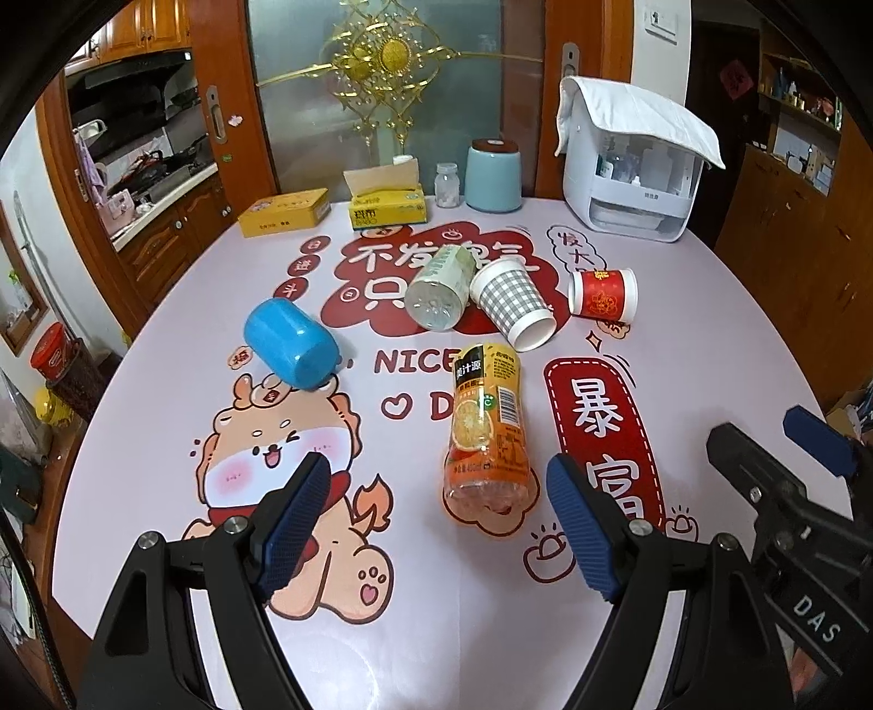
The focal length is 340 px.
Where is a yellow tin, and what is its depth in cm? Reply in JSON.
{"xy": [284, 220], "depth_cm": 56.4}
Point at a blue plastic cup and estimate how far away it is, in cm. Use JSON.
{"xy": [291, 344], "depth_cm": 29.8}
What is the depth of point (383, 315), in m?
0.397
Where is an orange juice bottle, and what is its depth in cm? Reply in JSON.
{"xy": [487, 437], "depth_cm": 22.2}
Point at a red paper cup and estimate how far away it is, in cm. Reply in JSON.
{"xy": [602, 294], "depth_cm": 34.4}
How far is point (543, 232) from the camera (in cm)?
53.4
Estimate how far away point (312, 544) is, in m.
0.229
